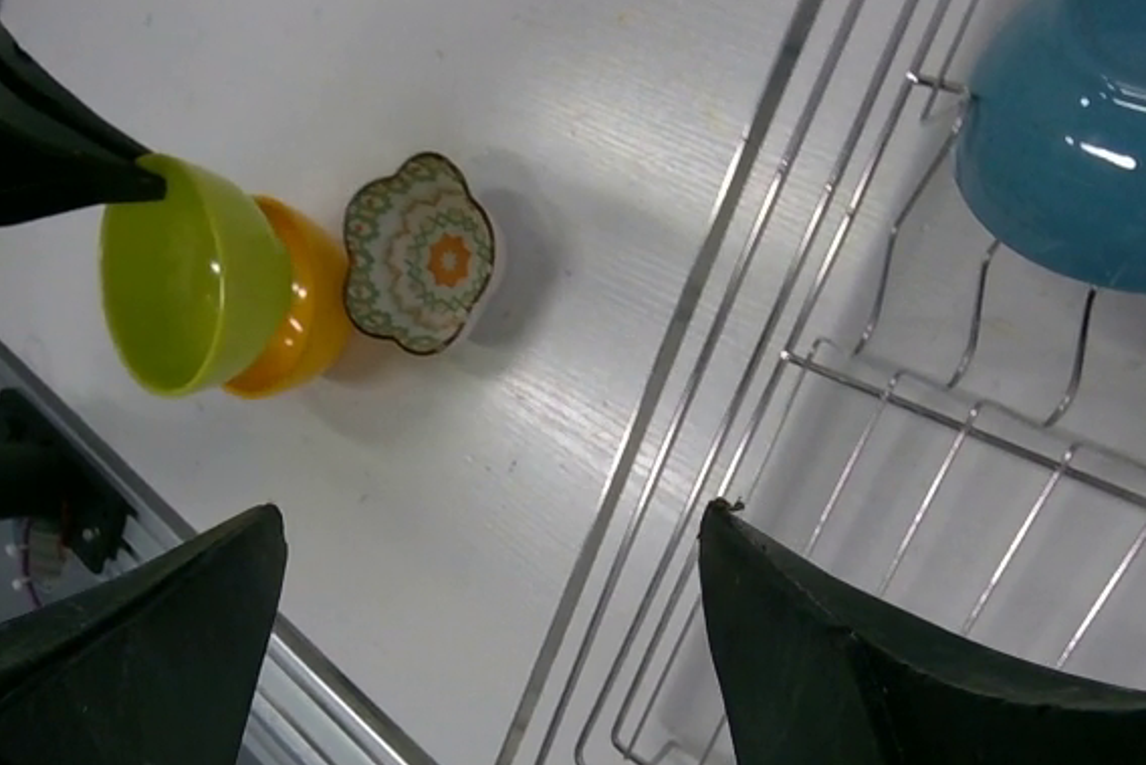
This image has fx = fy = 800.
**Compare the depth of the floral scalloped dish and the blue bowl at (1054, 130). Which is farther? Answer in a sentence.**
That would be the floral scalloped dish.

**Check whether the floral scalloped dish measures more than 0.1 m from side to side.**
No.

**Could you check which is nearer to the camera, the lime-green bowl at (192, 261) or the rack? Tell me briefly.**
The rack, it seems.

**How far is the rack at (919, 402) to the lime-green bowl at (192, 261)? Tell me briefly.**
Looks like 0.345 m.

